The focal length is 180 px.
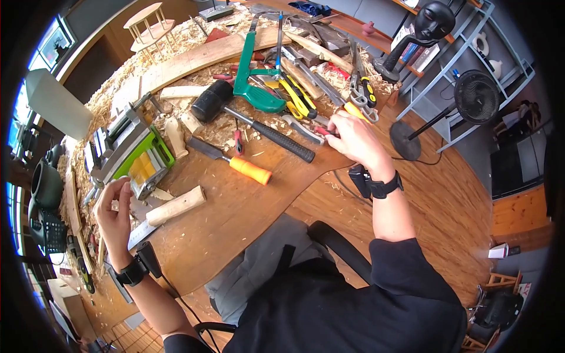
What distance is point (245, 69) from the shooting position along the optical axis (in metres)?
0.349

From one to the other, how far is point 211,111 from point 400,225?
42.4 centimetres

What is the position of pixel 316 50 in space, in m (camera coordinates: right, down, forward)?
(0.081, -0.315, 0.371)

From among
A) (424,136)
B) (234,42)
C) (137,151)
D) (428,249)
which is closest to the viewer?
(137,151)

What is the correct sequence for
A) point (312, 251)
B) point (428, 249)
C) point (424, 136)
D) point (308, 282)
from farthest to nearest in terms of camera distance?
point (424, 136), point (428, 249), point (312, 251), point (308, 282)

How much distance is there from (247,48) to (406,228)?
0.534m

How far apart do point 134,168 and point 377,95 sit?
0.623 m

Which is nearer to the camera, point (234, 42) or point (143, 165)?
point (143, 165)

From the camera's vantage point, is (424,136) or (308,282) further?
(424,136)

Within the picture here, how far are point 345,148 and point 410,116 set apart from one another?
148.2 cm

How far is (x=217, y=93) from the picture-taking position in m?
0.310

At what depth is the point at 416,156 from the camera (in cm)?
118.2

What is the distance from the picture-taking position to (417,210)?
110.8 centimetres

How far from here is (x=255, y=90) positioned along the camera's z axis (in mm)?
331

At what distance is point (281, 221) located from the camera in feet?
1.837

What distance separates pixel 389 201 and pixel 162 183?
43.8 cm

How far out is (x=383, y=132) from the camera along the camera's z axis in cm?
123.3

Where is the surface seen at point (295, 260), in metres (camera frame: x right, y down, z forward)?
(0.034, 0.238, 0.470)

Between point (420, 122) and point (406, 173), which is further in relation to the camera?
point (420, 122)

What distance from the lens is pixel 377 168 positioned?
0.882ft

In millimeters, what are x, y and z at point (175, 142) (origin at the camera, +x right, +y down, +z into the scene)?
(-220, -68, 317)

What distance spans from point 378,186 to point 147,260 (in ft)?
1.408

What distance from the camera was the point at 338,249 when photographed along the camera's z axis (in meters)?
0.437
